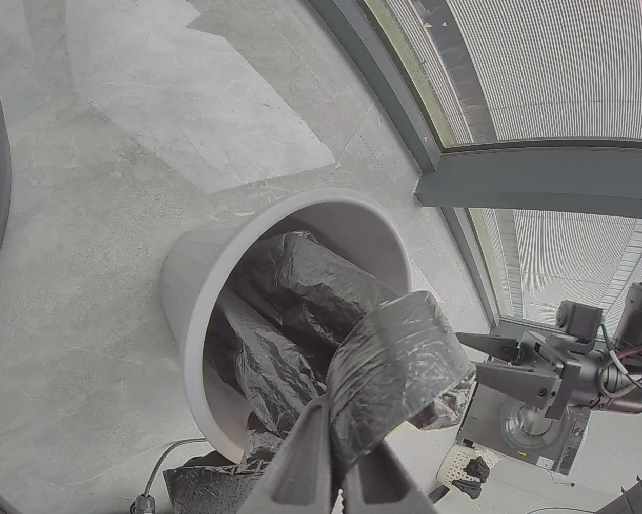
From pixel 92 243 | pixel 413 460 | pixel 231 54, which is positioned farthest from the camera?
pixel 413 460

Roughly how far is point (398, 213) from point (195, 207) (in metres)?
0.482

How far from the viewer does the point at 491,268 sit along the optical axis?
44.47 inches

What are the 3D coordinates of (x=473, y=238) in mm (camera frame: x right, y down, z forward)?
(586, -72, 930)

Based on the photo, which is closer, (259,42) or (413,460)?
(259,42)

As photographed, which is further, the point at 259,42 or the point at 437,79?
the point at 437,79

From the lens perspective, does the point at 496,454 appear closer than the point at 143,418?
No

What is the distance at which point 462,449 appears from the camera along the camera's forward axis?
1410 mm

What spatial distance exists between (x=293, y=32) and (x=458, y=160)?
514 millimetres

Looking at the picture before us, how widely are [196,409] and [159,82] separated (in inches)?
14.60

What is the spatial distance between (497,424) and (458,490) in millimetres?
497

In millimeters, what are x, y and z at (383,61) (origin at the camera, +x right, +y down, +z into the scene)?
(132, -425, 487)

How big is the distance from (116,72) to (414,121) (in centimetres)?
59.9

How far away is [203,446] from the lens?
364mm

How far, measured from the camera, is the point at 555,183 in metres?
0.439

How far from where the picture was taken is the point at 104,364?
266 mm

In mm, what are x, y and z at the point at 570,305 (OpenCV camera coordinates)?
(220, 43, 176)

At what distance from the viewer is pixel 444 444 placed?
1.357 meters

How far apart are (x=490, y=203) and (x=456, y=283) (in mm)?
495

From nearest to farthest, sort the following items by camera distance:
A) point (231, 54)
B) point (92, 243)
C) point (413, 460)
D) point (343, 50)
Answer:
point (92, 243) < point (231, 54) < point (343, 50) < point (413, 460)

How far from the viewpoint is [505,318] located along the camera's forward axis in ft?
5.122

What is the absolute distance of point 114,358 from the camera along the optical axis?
0.903 feet

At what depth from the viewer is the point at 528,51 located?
33.8 centimetres
